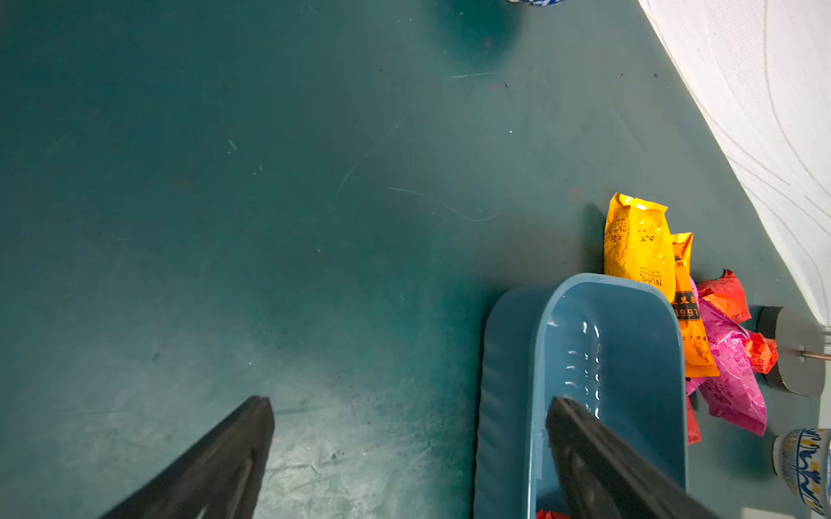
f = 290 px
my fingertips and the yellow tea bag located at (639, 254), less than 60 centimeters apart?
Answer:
Yes
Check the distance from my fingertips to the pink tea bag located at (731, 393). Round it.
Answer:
41 centimeters
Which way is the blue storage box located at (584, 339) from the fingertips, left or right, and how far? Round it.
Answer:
16 centimeters right
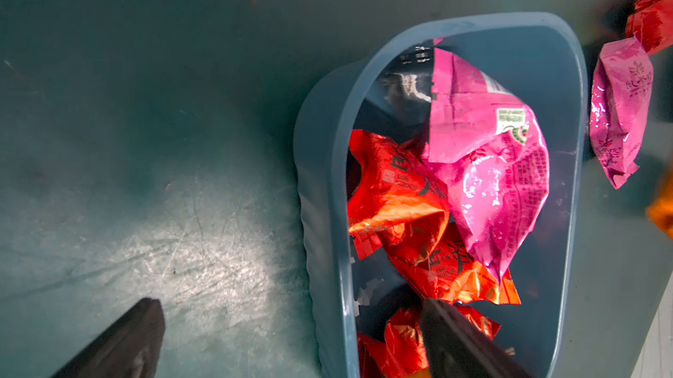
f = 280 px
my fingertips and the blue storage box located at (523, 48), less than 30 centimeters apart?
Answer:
Yes
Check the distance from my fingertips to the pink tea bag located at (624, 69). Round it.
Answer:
36 centimeters
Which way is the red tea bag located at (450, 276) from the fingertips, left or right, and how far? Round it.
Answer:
10 centimeters right
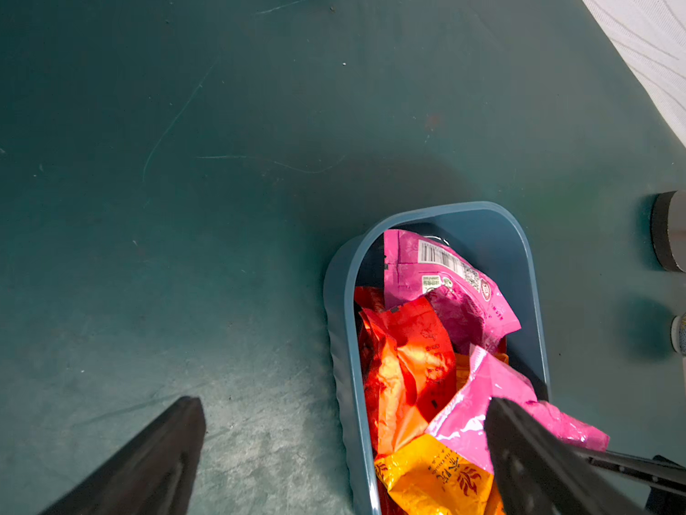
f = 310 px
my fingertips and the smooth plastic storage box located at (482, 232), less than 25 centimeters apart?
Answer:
Yes
